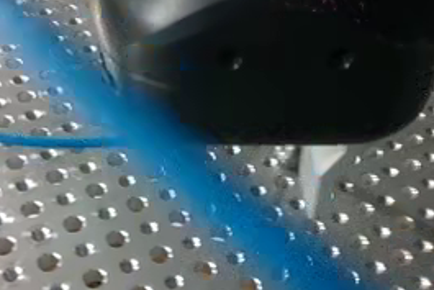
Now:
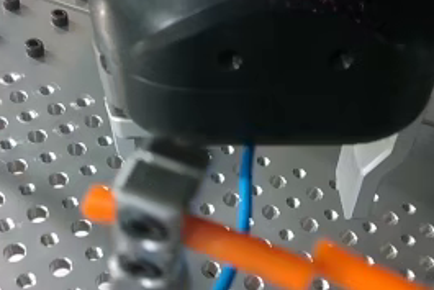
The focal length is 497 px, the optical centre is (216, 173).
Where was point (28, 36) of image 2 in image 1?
out of view
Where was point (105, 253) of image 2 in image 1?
hidden
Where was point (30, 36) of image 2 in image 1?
out of view
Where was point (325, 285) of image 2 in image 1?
hidden
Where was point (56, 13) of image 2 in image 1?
out of view
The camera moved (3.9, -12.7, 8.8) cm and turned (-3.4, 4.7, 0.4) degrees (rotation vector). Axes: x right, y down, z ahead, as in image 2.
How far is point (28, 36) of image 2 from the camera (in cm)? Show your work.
Match in image 1: out of view, so can't triangulate
Estimated depth: about 28.3 cm
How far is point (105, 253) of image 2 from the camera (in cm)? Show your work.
Match in image 1: hidden, so can't triangulate
Estimated depth: about 21.4 cm
